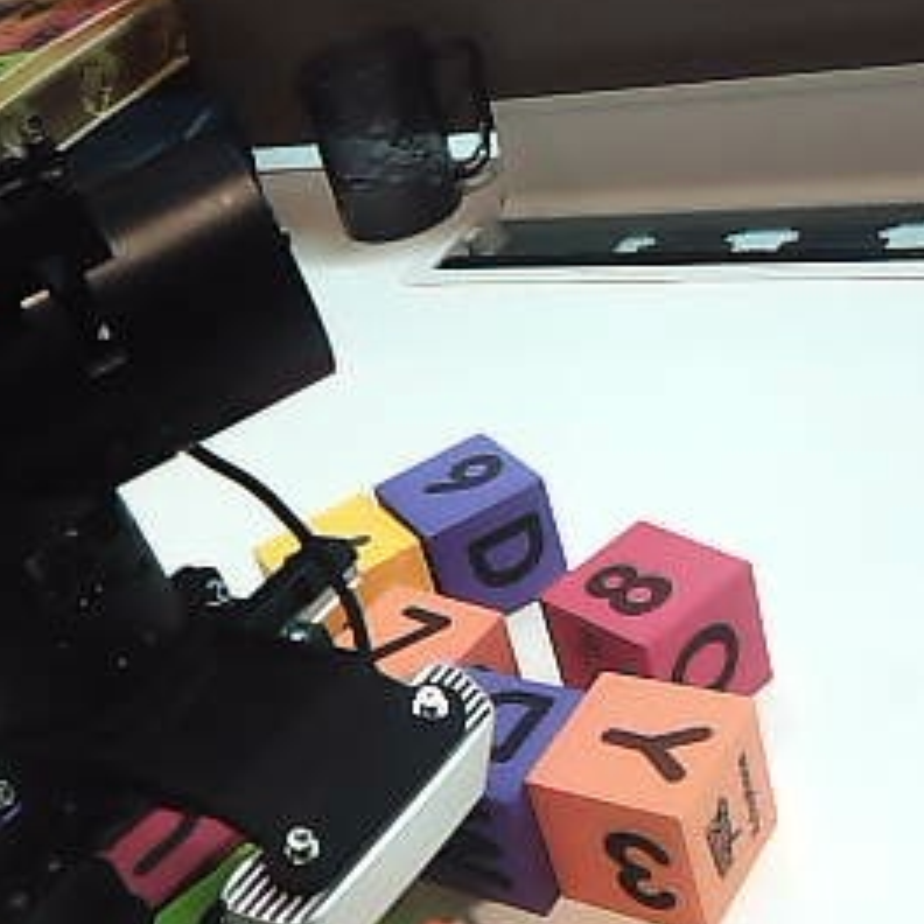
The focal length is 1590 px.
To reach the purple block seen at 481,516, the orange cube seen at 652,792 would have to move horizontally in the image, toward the left.
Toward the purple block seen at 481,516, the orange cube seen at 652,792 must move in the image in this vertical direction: up.
